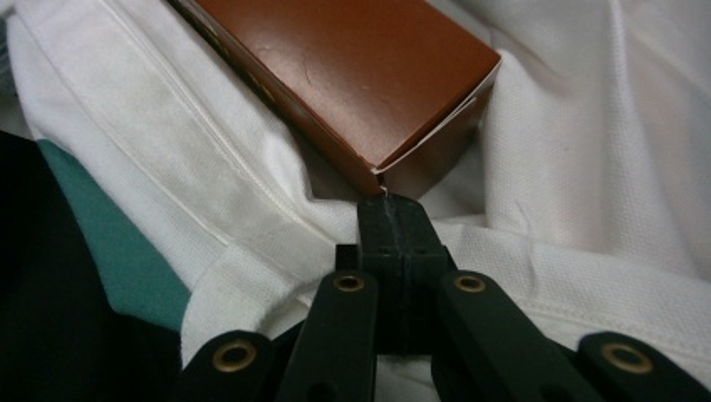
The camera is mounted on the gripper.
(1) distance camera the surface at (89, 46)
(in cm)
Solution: It's 16.5 cm away.
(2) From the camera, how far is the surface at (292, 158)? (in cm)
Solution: 11.4 cm.
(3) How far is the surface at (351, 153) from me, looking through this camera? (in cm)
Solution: Its depth is about 10.0 cm.
